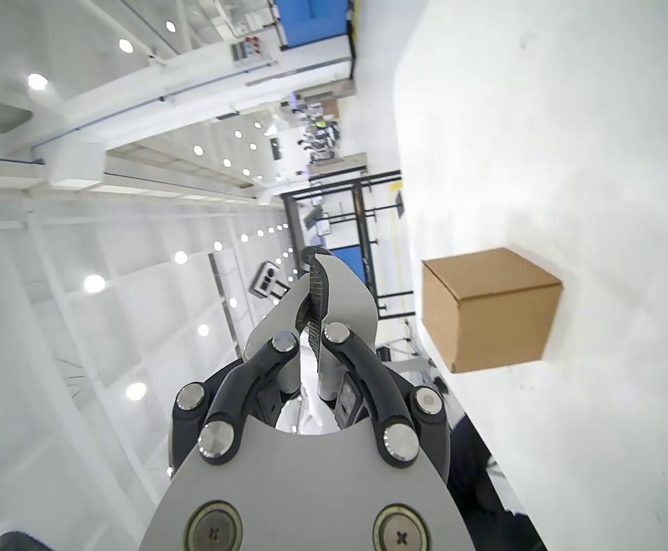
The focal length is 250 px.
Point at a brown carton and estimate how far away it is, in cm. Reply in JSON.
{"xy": [488, 304], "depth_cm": 17.9}
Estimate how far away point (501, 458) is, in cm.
30.2
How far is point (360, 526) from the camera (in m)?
0.05
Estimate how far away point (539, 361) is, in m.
0.21
